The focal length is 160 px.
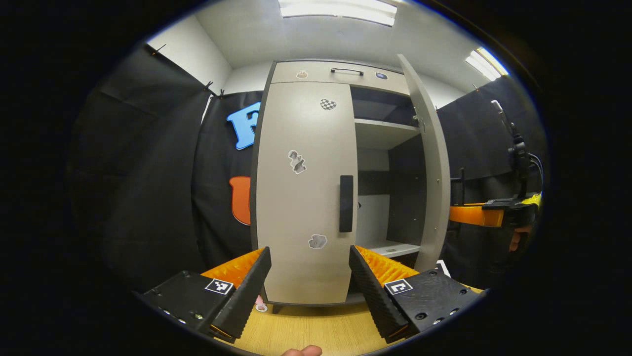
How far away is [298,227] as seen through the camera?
197mm

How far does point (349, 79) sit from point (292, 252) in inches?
13.09

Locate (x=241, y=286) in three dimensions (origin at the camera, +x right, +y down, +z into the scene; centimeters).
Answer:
(-4.4, 7.2, 6.7)

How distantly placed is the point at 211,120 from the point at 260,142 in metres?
0.52

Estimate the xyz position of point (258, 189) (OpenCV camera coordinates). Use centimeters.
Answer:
(-7.5, 1.3, 19.9)

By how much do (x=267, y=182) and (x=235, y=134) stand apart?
46.6 cm

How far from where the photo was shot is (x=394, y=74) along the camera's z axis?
23.3cm

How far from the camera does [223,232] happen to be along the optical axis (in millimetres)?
489

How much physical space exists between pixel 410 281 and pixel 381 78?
13.60 inches

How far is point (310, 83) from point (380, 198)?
17.12 inches

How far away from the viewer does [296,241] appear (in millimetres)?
195

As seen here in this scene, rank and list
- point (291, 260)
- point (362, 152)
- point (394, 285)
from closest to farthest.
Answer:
point (394, 285)
point (291, 260)
point (362, 152)

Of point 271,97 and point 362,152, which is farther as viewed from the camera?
point 362,152

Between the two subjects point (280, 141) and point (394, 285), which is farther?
point (280, 141)

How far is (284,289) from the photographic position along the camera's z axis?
0.616 ft

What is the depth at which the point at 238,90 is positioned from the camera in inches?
22.21

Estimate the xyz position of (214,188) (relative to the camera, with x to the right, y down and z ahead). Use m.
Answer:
(-0.374, 0.033, 0.497)

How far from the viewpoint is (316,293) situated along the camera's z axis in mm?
189

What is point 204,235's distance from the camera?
475 millimetres

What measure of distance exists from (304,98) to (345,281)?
0.33 meters

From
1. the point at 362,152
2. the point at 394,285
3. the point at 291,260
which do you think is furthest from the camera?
the point at 362,152

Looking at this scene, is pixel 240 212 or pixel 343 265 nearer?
pixel 343 265

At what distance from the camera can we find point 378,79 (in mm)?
228
